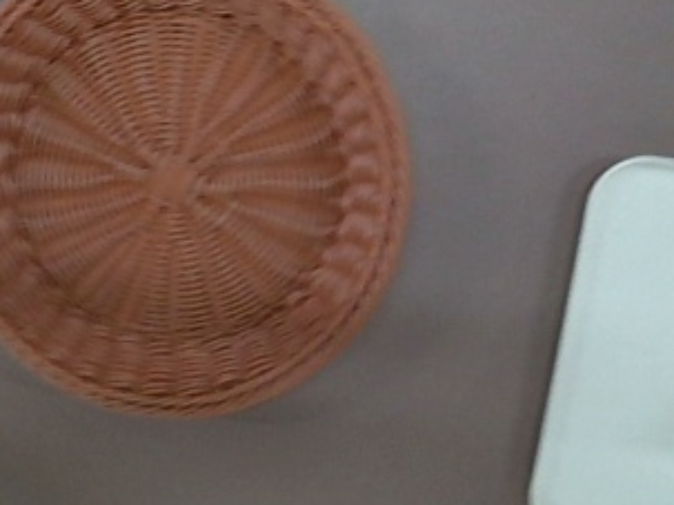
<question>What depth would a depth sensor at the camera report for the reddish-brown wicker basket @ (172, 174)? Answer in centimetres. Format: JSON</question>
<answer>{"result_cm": 56.1}</answer>
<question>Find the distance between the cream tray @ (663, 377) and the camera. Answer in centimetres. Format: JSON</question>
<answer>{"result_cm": 61.0}</answer>
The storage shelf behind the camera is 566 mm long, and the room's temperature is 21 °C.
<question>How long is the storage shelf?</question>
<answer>566 mm</answer>
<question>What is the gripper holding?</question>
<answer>Nothing that can be seen.</answer>
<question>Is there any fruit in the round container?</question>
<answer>No, it's empty.</answer>
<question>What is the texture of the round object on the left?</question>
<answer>Woven, with ribs spreading from the centre.</answer>
